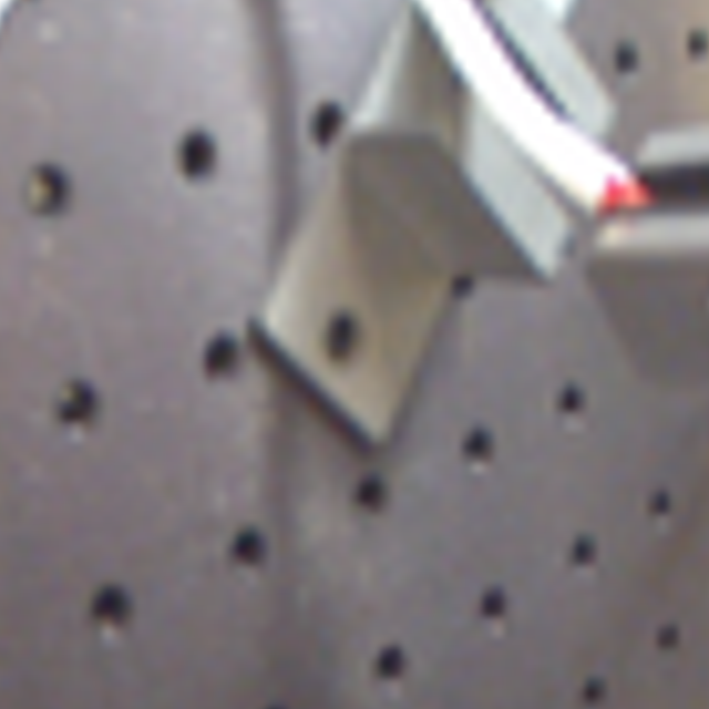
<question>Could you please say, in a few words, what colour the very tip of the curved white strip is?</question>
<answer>It is red</answer>
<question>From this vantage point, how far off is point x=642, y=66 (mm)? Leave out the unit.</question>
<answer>224</answer>
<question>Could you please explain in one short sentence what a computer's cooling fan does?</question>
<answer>It moves air through the computer to carry heat away from its parts.</answer>
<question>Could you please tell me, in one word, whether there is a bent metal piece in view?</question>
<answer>Yes</answer>
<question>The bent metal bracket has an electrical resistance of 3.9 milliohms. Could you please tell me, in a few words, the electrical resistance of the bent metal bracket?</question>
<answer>3.9 milliohms</answer>
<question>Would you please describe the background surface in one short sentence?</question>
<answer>It is a greyish surface dotted with many small dark holes.</answer>
